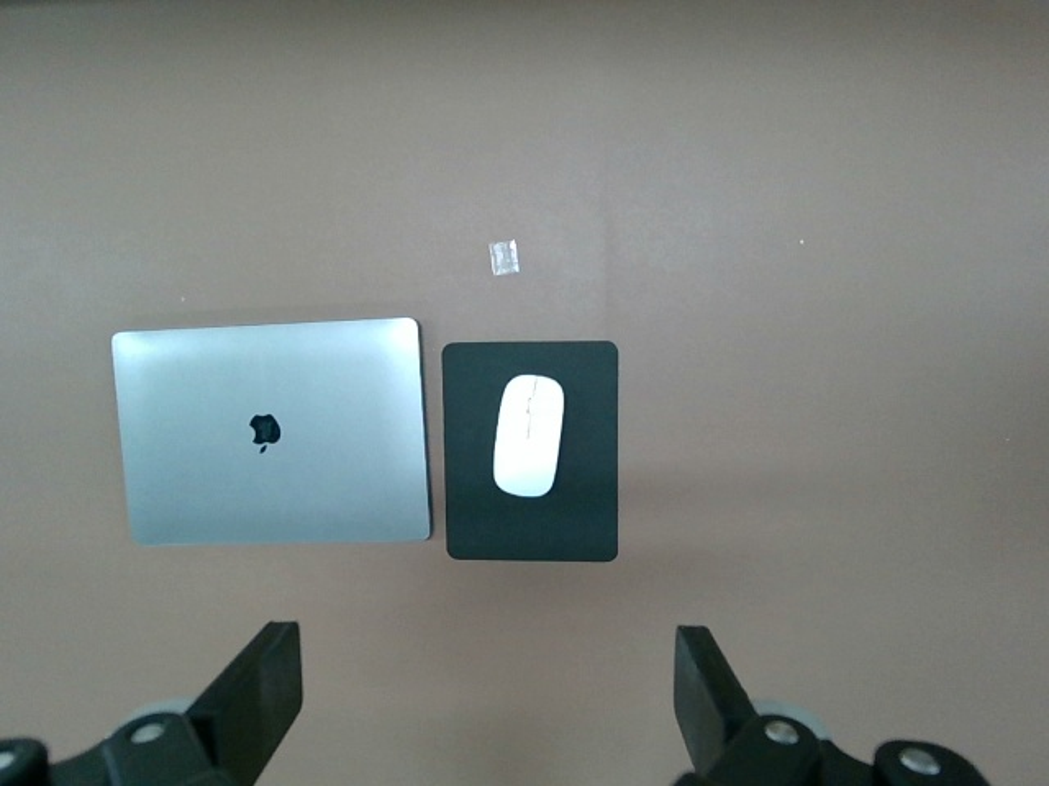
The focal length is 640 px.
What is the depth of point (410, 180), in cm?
58.0
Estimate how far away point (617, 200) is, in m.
0.57
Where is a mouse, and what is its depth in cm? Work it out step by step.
Pixel: (530, 434)
Opposite edges: (519, 495), (537, 375)
Size in pixels = √((537 - 519)² + (495 - 375)²) = 121 px
Physical size ≈ 11.2 cm
Depth = focal length × physical size / size in pixels = 640 × 11.2 / 121 = 59.2 cm
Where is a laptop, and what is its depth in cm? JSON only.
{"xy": [263, 429], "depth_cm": 60.7}
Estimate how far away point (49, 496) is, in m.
0.64
